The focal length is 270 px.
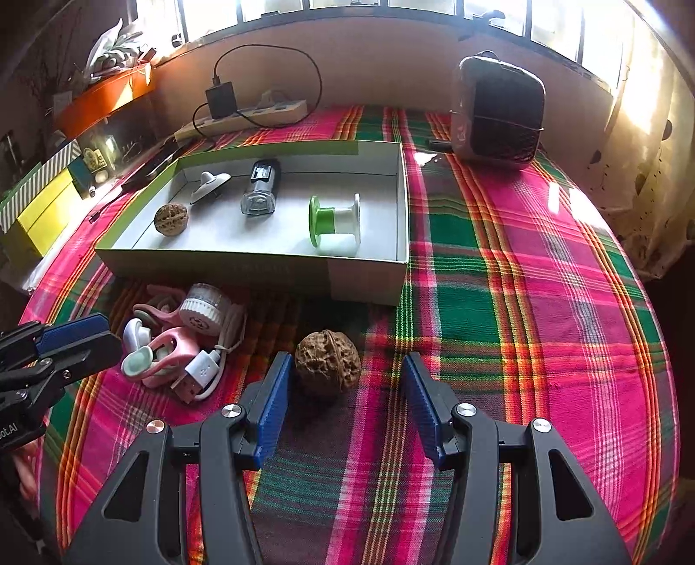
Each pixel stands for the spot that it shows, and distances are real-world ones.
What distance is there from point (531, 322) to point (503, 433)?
0.329 ft

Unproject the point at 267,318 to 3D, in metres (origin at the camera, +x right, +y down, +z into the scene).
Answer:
(-0.043, 0.015, 0.145)

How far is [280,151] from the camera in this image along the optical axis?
0.222 meters

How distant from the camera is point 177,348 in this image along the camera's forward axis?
11.3cm

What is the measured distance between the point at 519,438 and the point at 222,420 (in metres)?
0.093

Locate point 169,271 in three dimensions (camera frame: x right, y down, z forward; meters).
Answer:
(-0.117, -0.013, 0.150)

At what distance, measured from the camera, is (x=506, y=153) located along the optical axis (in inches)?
9.12

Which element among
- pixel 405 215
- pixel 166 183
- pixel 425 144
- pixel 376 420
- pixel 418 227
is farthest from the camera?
pixel 425 144

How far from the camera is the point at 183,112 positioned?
1.419 ft

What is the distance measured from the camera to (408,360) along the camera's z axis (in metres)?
0.109

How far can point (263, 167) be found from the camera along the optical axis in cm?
21.0

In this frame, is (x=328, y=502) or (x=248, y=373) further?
(x=248, y=373)

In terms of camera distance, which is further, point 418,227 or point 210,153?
point 210,153

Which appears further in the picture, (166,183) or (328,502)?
(166,183)

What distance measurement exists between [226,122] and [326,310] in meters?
0.415

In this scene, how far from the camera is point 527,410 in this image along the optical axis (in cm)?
10.4

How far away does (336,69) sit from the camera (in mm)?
370

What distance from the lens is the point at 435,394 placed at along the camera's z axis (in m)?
0.084

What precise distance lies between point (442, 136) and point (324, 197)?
0.790ft

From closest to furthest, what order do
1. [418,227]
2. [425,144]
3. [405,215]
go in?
[405,215] → [418,227] → [425,144]

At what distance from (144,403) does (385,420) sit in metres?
0.134

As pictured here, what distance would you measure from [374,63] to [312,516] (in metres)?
0.580

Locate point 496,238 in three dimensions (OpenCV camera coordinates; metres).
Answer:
(0.116, -0.041, 0.181)
